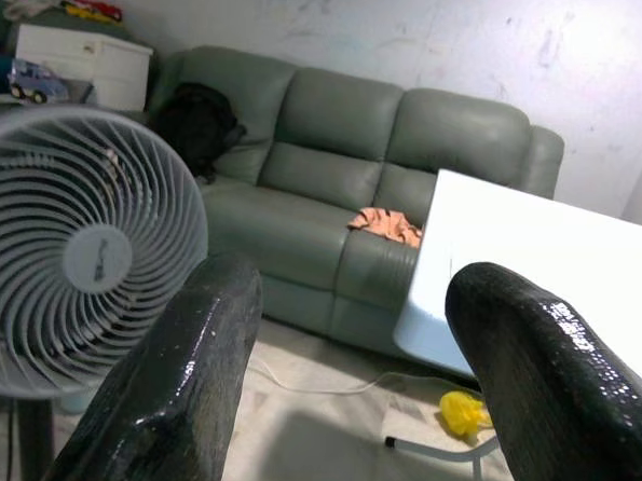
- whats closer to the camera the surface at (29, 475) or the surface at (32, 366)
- the surface at (32, 366)
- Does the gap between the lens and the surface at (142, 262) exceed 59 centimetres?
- no
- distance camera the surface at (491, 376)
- approx. 8.4 centimetres
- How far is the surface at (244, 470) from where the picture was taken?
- approx. 102.2 centimetres
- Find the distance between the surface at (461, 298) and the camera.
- approx. 9.7 centimetres
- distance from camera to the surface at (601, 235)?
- approx. 77.7 centimetres
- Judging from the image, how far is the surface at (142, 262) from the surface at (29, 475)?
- approx. 35.4 centimetres
